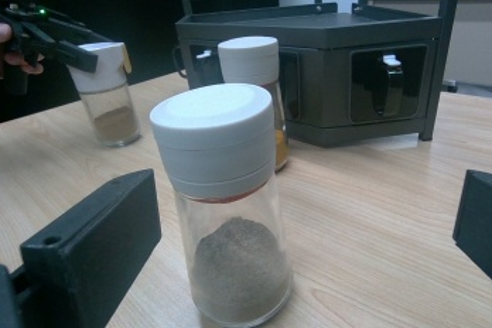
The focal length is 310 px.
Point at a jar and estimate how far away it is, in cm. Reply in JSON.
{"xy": [212, 125], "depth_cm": 13.0}
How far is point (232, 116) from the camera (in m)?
0.135
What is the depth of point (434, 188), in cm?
31.2
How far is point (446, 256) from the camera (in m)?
0.235
